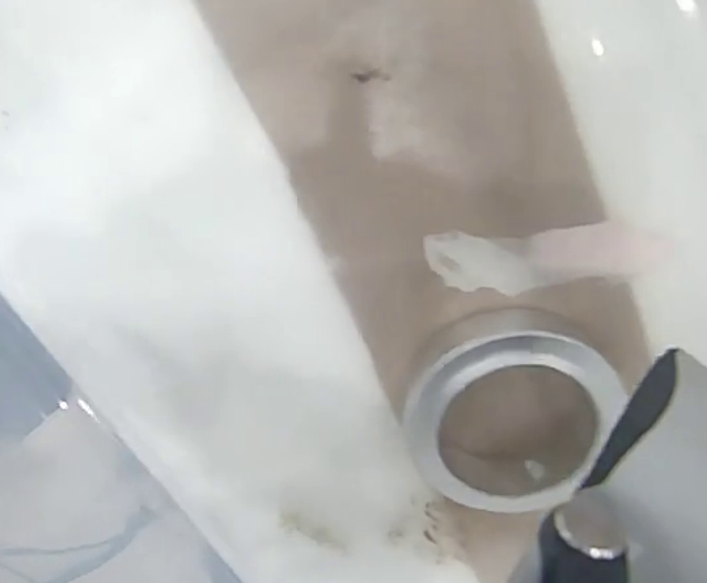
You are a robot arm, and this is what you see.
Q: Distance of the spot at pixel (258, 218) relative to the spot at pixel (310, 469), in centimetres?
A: Roughly 7.2 centimeters.
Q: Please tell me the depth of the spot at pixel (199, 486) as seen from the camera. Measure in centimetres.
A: 17.4 centimeters or so.
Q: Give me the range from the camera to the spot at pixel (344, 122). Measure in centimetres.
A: Roughly 13.6 centimeters.
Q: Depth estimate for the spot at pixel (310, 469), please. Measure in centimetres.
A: Somewhere near 17.0 centimeters.
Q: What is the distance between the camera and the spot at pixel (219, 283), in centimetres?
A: I'd say 15.0 centimeters.
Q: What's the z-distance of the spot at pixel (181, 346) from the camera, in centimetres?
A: That's 15.6 centimeters.
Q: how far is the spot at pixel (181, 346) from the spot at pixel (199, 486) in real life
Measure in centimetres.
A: ~4.6 centimeters
